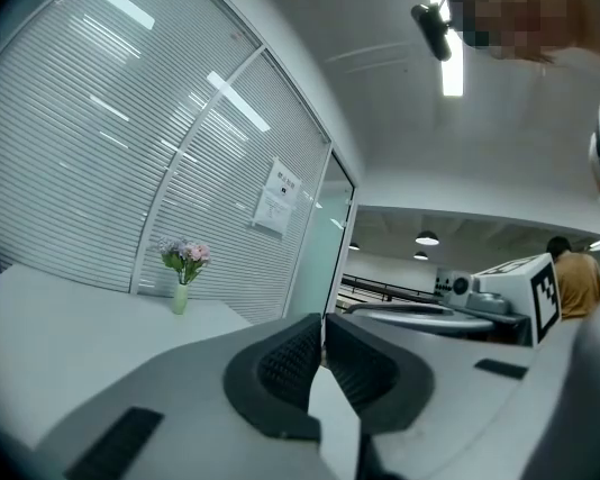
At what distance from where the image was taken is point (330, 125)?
1.55 metres

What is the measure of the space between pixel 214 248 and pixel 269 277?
479mm

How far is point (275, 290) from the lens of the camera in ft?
4.27

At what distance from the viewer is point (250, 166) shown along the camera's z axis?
3.165 ft

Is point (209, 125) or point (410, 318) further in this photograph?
point (209, 125)

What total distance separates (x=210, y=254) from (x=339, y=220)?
1.66 metres

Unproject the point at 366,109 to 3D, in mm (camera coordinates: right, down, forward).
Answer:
(1022, -2077, 2104)

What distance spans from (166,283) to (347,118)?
2428mm

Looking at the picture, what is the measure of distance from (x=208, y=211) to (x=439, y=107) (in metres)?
3.10

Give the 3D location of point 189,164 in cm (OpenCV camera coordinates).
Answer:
(-53.9, -35.0, 70.0)

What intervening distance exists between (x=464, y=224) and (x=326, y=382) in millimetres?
5928

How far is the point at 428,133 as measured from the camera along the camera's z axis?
6.510 ft

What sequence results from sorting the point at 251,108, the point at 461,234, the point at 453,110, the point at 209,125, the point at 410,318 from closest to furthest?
the point at 410,318
the point at 209,125
the point at 251,108
the point at 453,110
the point at 461,234

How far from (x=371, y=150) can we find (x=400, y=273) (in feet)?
12.50

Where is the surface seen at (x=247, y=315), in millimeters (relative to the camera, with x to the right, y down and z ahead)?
(-365, 519, 1110)

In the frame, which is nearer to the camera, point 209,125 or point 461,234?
point 209,125

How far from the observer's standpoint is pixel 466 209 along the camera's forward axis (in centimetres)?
148.8

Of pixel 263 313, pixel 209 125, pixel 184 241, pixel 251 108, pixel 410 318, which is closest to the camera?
pixel 410 318

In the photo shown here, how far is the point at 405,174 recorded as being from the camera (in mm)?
2077

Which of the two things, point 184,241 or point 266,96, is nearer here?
point 184,241

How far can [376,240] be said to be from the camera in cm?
491.0

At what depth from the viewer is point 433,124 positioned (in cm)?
178.6

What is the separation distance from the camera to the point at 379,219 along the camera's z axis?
4.57m
